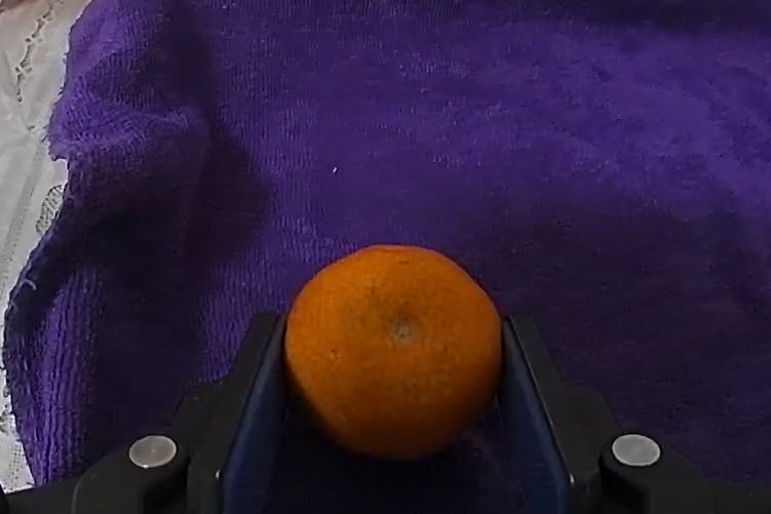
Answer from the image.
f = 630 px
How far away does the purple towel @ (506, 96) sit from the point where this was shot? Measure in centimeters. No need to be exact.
20 cm

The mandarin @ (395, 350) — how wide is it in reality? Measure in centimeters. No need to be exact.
4 cm

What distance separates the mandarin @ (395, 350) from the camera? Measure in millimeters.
102 mm

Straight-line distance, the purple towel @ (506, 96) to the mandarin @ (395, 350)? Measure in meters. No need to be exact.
0.12 m

